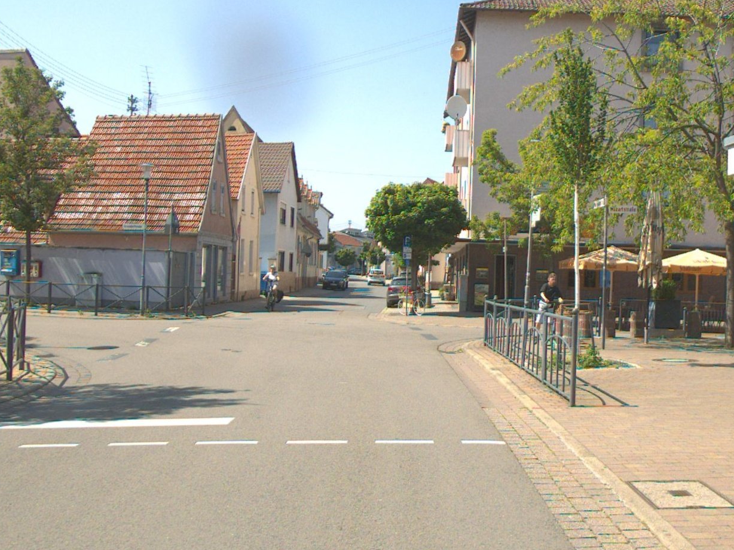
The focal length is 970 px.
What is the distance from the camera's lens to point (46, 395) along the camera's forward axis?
12.9 m

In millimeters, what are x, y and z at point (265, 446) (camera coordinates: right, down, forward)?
(-839, 1363, 8105)

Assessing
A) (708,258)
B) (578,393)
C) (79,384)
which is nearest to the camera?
(578,393)

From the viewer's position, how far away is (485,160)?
4025 centimetres

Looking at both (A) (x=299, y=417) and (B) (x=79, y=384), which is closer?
(A) (x=299, y=417)

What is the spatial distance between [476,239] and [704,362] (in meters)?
20.1

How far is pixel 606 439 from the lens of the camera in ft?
27.6

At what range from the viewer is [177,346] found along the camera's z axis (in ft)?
66.8

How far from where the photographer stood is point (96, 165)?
3535cm

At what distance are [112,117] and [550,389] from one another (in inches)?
1351

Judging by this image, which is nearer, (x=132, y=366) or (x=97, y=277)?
(x=132, y=366)

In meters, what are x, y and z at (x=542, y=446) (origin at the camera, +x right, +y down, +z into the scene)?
(1.50, 1.40, 8.19)

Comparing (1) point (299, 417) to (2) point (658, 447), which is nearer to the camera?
(2) point (658, 447)

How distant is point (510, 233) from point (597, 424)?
3084 centimetres

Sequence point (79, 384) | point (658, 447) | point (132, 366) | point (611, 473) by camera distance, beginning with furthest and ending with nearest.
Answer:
1. point (132, 366)
2. point (79, 384)
3. point (658, 447)
4. point (611, 473)

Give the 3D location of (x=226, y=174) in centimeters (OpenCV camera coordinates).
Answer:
(-609, -420, 4257)

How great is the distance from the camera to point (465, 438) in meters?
8.49

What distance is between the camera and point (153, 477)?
7082mm

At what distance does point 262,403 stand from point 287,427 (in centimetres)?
203

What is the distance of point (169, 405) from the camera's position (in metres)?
11.3

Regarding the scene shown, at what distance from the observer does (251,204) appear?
159ft

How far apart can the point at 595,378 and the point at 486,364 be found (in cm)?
278

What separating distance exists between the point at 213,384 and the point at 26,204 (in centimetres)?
2246
